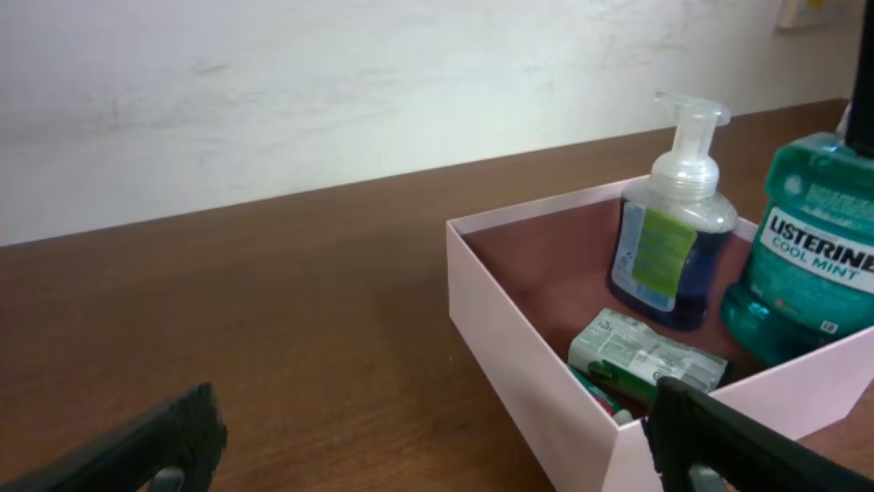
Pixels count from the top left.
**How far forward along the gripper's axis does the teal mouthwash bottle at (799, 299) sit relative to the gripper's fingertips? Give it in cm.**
13.4 centimetres.

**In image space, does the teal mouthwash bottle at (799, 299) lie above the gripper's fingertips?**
Yes.

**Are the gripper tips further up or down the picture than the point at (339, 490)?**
Up.

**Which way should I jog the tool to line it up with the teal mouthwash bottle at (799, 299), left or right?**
Right.

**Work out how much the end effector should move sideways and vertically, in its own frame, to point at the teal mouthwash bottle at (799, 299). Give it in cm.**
Right 19.9 centimetres and down 6.0 centimetres.

